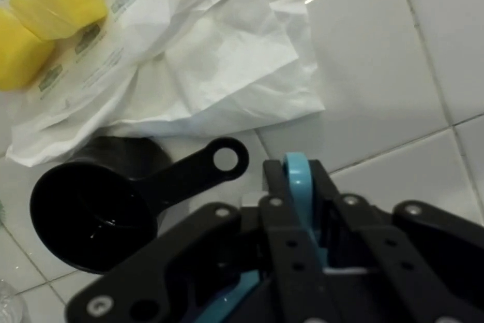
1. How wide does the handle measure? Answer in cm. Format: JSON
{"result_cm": 2.0}
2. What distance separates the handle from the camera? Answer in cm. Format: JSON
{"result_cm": 20.4}
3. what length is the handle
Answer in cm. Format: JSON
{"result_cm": 6.4}
